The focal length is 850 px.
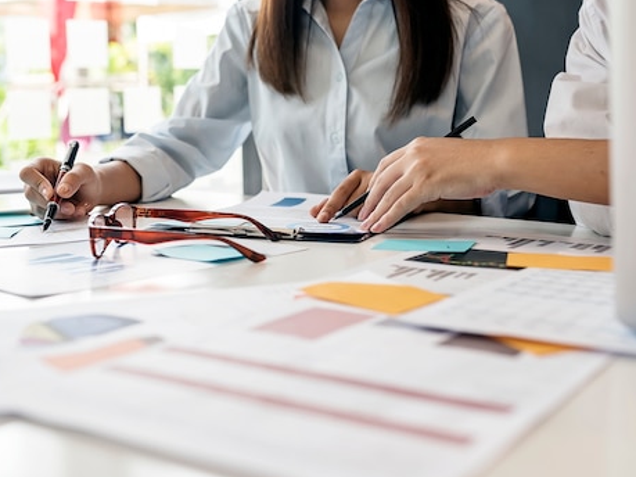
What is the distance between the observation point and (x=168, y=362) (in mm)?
435

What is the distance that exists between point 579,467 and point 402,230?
64 cm

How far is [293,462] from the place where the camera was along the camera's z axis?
319mm

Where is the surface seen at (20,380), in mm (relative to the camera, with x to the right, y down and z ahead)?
(-148, 70, 416)

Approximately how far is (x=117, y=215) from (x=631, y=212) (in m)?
0.59

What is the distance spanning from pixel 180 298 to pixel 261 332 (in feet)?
0.36

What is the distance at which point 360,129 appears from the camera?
1431mm

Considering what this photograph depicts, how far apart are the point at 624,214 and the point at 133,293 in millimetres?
350

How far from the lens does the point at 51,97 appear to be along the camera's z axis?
1.94m

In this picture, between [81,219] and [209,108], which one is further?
[209,108]

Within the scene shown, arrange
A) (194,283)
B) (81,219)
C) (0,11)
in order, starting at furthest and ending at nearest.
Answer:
1. (0,11)
2. (81,219)
3. (194,283)

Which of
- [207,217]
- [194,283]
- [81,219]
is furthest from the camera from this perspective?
[81,219]

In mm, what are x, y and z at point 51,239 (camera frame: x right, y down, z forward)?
(-293, 1, 925)

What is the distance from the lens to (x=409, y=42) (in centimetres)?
138

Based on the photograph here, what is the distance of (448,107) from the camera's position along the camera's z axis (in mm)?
1421

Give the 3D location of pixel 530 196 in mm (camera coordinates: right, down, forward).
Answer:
(332, -66, 1342)

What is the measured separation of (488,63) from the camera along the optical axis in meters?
1.42

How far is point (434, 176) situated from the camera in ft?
3.08

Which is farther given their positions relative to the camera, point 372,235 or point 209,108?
point 209,108

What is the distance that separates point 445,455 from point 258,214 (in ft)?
2.59

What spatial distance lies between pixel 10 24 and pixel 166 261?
131cm

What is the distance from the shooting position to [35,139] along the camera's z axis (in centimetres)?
193
